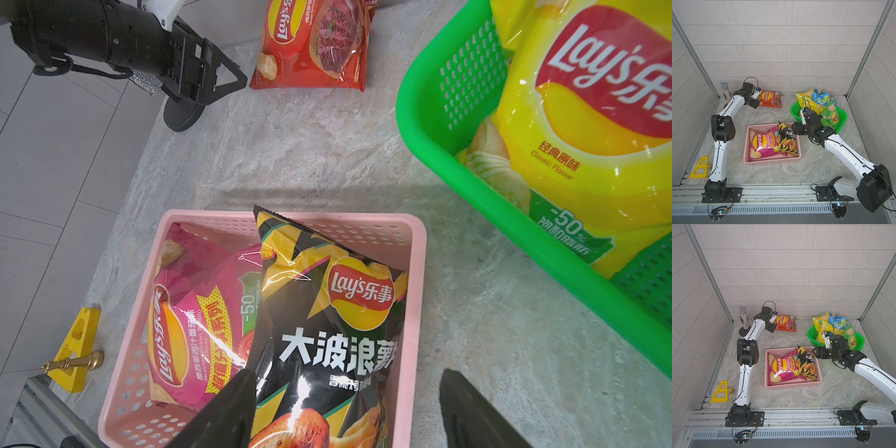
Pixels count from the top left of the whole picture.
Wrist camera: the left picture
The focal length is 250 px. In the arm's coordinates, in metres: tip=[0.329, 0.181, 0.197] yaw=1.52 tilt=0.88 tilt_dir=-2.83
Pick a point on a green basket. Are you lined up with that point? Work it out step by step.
Green basket: at (504, 217)
Where the gripper would land if it went straight down: (404, 356)
Offset right in the picture ≈ 0.075 m
Offset up in the picture ≈ 0.083 m
Picture right, in the arm's axes = (cos(yaw), sin(yaw)) = (cos(1.52), sin(1.52)) = (0.051, 0.999)
Picture up, in the arm's axes = (-sin(yaw), cos(yaw)) = (-0.999, 0.051)
Move = offset right × picture right + offset up × picture up = 0.075 × (0.051, 0.999) + 0.083 × (-0.999, 0.051) = (-0.079, 0.079) m
Target = tip + move = (0.329, 0.181) + (-0.079, 0.079) = (0.250, 0.260) m
Length of the move = √((-0.079)² + 0.079²) = 0.112 m
Lined up (within 0.02 m)? 0.112 ≥ 0.02, so no
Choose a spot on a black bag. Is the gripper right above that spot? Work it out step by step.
Black bag: at (332, 350)
Where the gripper would land if it went straight down: (404, 356)
Offset right in the picture ≈ -0.043 m
Offset up in the picture ≈ 0.005 m
Picture right, in the arm's axes = (cos(yaw), sin(yaw)) = (cos(1.52), sin(1.52)) = (0.051, 0.999)
Picture up, in the arm's axes = (-sin(yaw), cos(yaw)) = (-0.999, 0.051)
Move = offset right × picture right + offset up × picture up = -0.043 × (0.051, 0.999) + 0.005 × (-0.999, 0.051) = (-0.007, -0.043) m
Target = tip + move = (0.329, 0.181) + (-0.007, -0.043) = (0.322, 0.138) m
Length of the move = √((-0.007)² + (-0.043)²) = 0.044 m
Lined up (within 0.02 m)? 0.044 ≥ 0.02, so no
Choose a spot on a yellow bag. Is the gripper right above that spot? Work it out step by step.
Yellow bag: at (601, 136)
Where the gripper would land if it went straight down: (404, 356)
Offset right in the picture ≈ 0.127 m
Offset up in the picture ≈ 0.116 m
Picture right, in the arm's axes = (cos(yaw), sin(yaw)) = (cos(1.52), sin(1.52)) = (0.051, 0.999)
Picture up, in the arm's axes = (-sin(yaw), cos(yaw)) = (-0.999, 0.051)
Move = offset right × picture right + offset up × picture up = 0.127 × (0.051, 0.999) + 0.116 × (-0.999, 0.051) = (-0.109, 0.133) m
Target = tip + move = (0.329, 0.181) + (-0.109, 0.133) = (0.220, 0.314) m
Length of the move = √((-0.109)² + 0.133²) = 0.172 m
Lined up (within 0.02 m)? 0.172 ≥ 0.02, so no
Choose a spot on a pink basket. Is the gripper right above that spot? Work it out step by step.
Pink basket: at (388, 222)
Where the gripper would land if it went straight down: (404, 356)
Offset right in the picture ≈ -0.007 m
Offset up in the picture ≈ 0.099 m
Picture right, in the arm's axes = (cos(yaw), sin(yaw)) = (cos(1.52), sin(1.52)) = (0.051, 0.999)
Picture up, in the arm's axes = (-sin(yaw), cos(yaw)) = (-0.999, 0.051)
Move = offset right × picture right + offset up × picture up = -0.007 × (0.051, 0.999) + 0.099 × (-0.999, 0.051) = (-0.099, -0.002) m
Target = tip + move = (0.329, 0.181) + (-0.099, -0.002) = (0.230, 0.179) m
Length of the move = √((-0.099)² + (-0.002)²) = 0.099 m
Lined up (within 0.02 m)? 0.099 ≥ 0.02, so no
